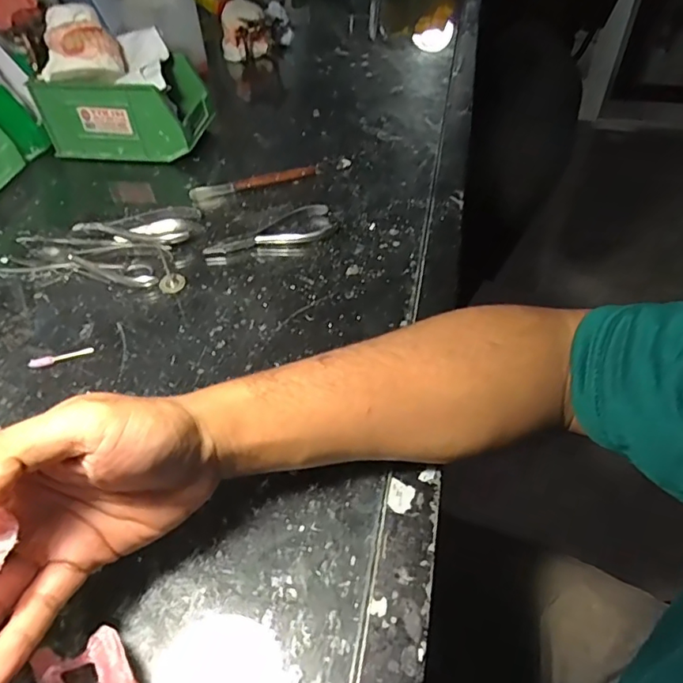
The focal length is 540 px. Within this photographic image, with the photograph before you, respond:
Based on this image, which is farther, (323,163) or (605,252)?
(605,252)

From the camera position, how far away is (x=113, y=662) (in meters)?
0.256

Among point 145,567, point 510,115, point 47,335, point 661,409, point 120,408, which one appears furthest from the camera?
point 510,115

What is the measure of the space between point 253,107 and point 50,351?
602mm

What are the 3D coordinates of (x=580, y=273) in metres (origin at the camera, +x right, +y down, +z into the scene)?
(0.724, -0.205, 1.628)

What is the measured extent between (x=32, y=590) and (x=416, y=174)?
0.503m

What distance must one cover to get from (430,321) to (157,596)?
0.222 metres

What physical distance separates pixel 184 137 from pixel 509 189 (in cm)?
98.8

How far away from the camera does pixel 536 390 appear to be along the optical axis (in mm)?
317

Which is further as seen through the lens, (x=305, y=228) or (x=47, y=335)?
(x=305, y=228)

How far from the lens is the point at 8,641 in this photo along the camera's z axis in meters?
0.217

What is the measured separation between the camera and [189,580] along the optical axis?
300 mm

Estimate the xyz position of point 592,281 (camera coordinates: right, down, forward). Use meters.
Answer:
(0.775, -0.184, 1.661)

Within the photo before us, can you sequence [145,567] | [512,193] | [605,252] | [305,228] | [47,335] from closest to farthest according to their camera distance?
[145,567]
[47,335]
[305,228]
[512,193]
[605,252]

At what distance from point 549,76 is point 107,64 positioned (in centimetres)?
80.6

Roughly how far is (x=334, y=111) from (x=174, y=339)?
1.353ft

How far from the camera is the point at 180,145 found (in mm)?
607

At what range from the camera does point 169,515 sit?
27.7 cm

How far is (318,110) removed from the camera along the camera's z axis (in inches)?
27.48

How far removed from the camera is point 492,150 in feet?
4.086

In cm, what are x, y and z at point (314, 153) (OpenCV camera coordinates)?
(-3.2, -21.9, 62.8)

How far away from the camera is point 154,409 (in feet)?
0.831

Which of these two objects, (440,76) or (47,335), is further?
(440,76)
